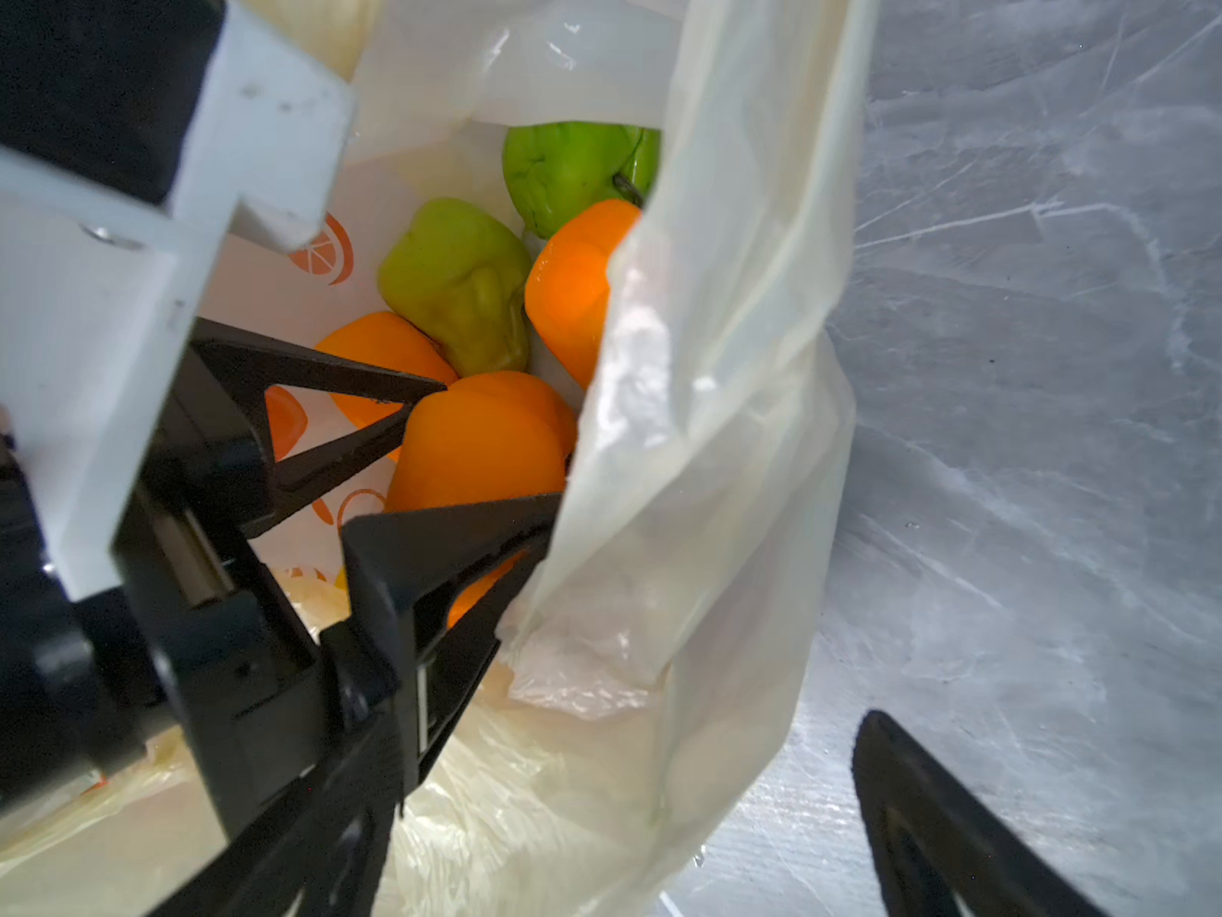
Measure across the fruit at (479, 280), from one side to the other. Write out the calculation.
Actual size ≈ 6.2 cm
Edges: (427, 334), (519, 239)
Size in pixels = √((519 - 427)² + (334 - 239)²) = 132 px
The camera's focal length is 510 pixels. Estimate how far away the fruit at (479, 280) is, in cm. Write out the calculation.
Distance from the camera = focal length × actual size / size in pixels = 510 × 6.2 / 132 = 24.0 cm
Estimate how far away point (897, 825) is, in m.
0.08
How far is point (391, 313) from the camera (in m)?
0.26
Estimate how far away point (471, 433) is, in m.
0.19
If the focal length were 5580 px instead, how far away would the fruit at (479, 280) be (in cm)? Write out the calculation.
Distance from the camera = focal length × actual size / size in pixels = 5580 × 6.2 / 132 = 262.1 cm
